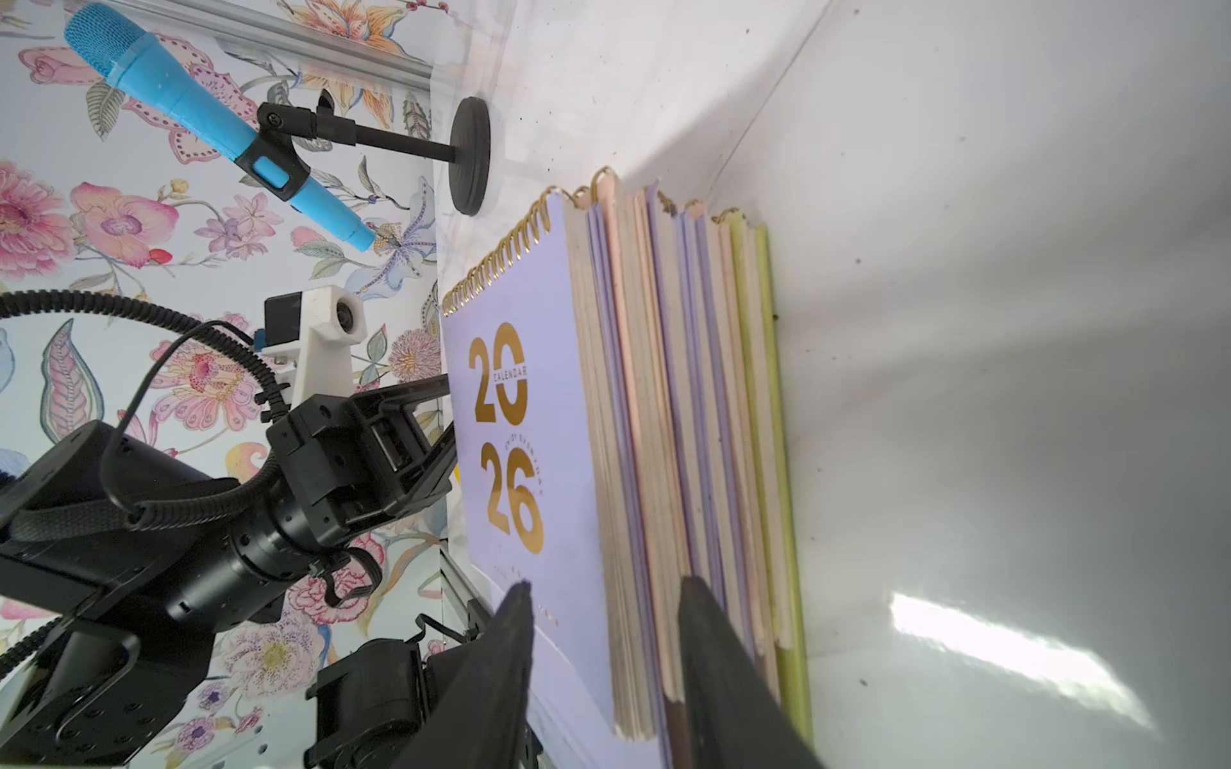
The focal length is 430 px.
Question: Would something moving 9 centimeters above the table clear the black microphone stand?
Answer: No

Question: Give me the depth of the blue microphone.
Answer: About 32.3 centimeters

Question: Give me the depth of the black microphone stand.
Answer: About 43.6 centimeters

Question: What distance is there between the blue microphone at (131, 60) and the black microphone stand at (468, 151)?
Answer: About 24.8 centimeters

